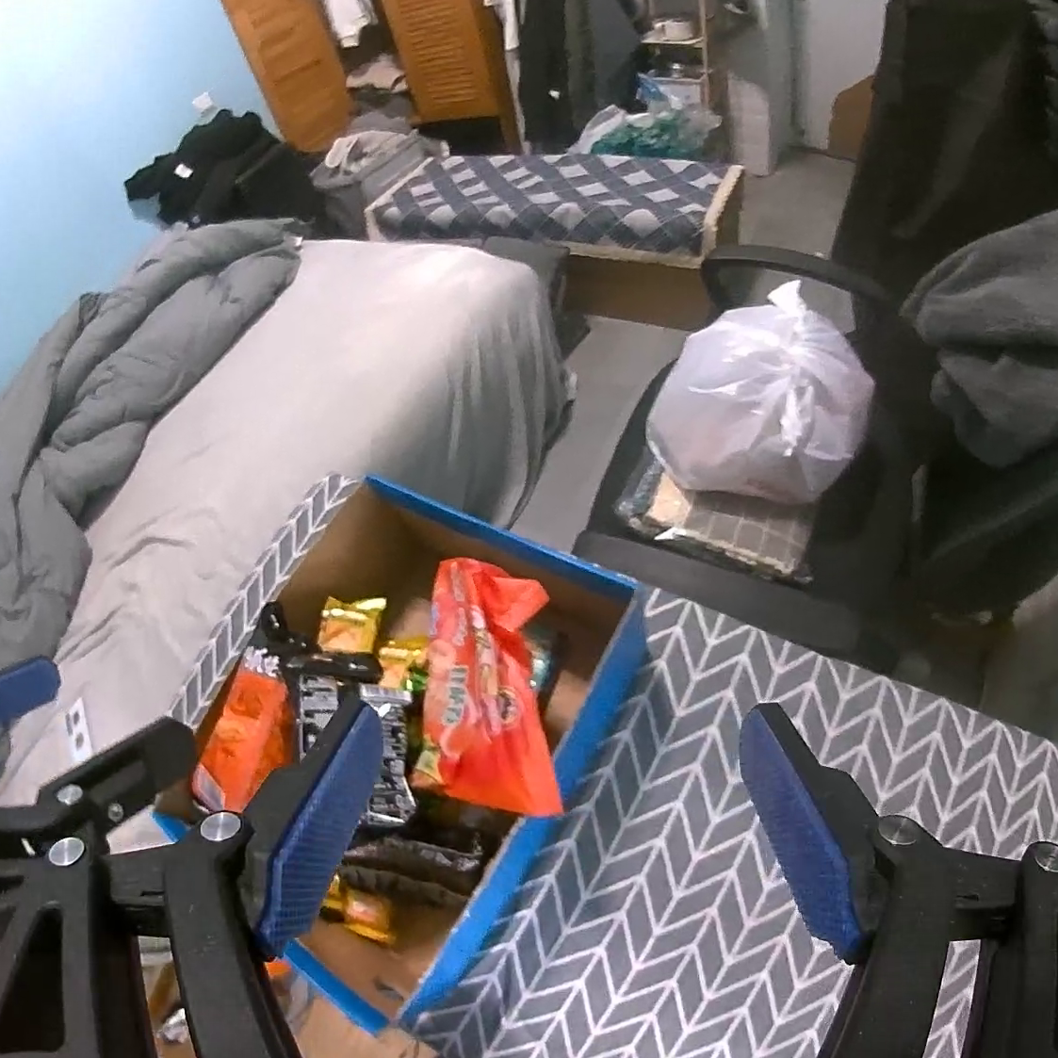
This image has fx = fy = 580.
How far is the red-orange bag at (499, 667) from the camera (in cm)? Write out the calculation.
Real size ≈ 12.4 cm
Edges: (486, 807), (508, 575)
Apparent size = sqrt((508 - 486)^2 + (807 - 575)^2) = 233 px
Depth = focal length * real size / apparent size = 580 * 12.4 / 233 = 30.9 cm
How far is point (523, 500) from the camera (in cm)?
136.1
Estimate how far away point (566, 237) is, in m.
1.382
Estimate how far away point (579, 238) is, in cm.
136.7
